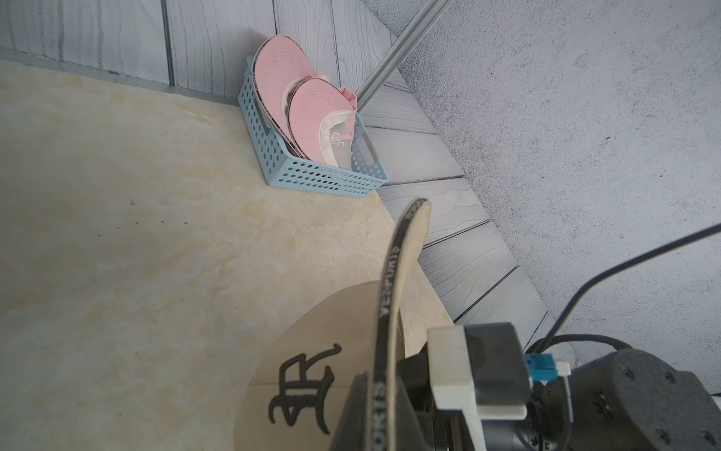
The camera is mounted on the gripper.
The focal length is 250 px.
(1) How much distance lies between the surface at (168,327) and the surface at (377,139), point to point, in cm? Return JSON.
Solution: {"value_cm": 61.7}
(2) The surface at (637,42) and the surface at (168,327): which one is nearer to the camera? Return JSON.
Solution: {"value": "surface at (168,327)"}
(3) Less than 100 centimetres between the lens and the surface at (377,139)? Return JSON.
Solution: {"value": true}
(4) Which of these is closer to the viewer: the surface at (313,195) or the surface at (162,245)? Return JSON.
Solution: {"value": "surface at (162,245)"}
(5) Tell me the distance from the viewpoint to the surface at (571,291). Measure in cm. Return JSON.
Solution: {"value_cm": 58.8}
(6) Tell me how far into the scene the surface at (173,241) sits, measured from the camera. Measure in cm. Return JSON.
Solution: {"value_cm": 29.4}
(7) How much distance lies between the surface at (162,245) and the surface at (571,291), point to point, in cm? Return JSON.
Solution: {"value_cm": 77.4}
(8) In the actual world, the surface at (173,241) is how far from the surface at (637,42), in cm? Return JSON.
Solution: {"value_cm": 79.1}
